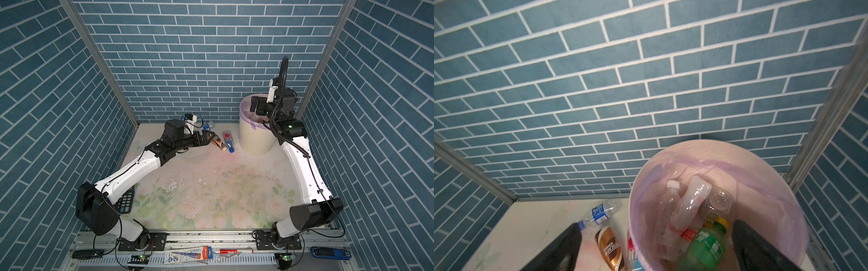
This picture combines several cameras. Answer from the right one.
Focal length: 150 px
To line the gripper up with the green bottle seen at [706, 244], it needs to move 10.8cm to the right.
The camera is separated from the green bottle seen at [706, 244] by 31.4cm.
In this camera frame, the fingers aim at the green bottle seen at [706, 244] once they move down.
